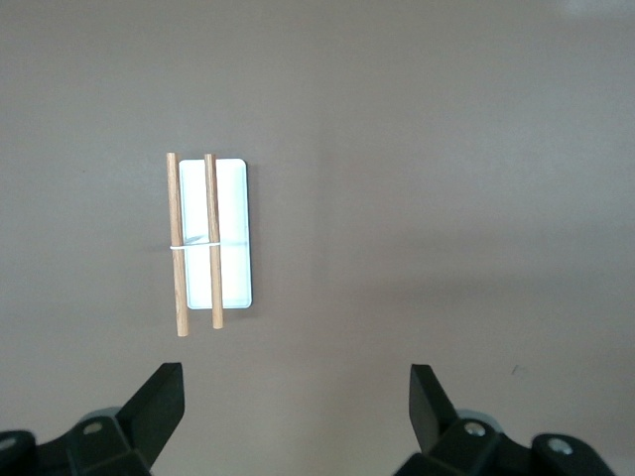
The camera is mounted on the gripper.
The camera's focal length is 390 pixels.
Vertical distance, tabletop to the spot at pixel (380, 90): 0cm.
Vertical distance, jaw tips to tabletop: 47cm.
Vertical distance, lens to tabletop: 63cm.
